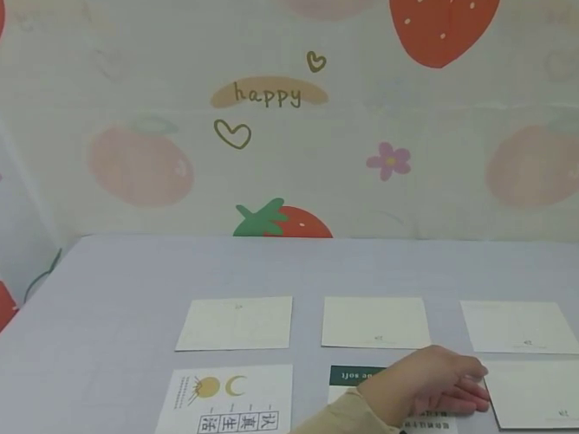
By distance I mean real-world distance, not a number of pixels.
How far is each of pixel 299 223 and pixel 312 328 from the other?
0.215 metres

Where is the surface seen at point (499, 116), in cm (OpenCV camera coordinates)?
(30.3, -16.1, 60.3)

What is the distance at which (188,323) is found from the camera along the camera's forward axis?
64.9cm

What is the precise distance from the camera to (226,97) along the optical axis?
62.9 centimetres

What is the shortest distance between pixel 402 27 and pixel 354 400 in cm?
48.2

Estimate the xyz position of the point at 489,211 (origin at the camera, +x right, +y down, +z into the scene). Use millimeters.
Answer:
(333, -9, 710)

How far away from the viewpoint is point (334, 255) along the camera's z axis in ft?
2.497

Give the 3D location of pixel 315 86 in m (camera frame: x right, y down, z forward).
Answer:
(0.036, -0.200, 0.601)

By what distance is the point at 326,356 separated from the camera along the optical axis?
582 mm

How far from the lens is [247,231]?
2.572ft

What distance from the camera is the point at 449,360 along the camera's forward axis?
18.51 inches

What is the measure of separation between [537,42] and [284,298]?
52.5cm

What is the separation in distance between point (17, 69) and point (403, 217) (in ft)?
1.990

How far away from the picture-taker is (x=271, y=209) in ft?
2.484

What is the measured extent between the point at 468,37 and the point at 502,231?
37.0 centimetres

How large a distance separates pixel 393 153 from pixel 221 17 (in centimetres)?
32.1

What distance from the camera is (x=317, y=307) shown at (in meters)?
0.653

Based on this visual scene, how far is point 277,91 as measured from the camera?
61.4 cm
